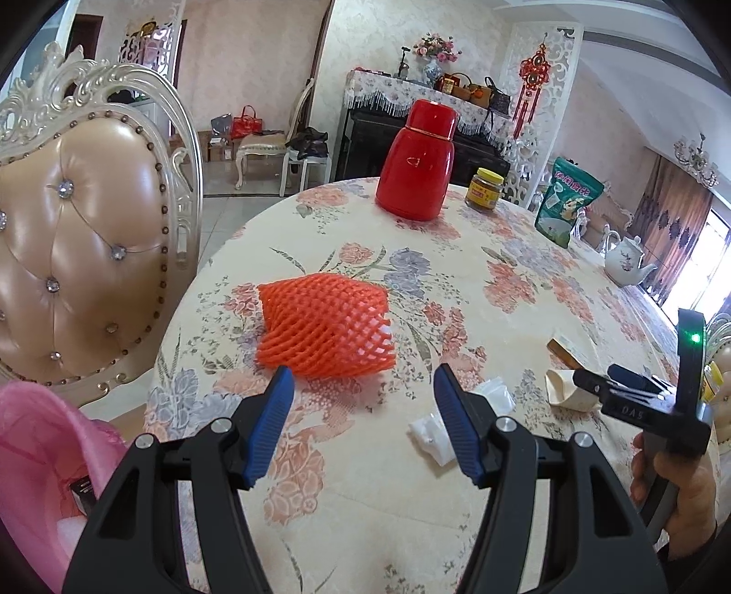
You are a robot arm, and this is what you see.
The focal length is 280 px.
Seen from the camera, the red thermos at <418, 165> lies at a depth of 18.2 in.
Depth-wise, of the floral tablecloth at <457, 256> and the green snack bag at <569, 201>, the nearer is the floral tablecloth.
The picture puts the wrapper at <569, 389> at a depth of 9.3 in.
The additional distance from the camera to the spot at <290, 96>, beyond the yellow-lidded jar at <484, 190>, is 85.0 in.
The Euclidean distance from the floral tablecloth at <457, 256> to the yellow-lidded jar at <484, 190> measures 13.0 in.
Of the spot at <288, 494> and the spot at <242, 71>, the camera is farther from the spot at <242, 71>.
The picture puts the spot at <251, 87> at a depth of 102.3 in.
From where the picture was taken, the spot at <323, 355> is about 8.5 in away.
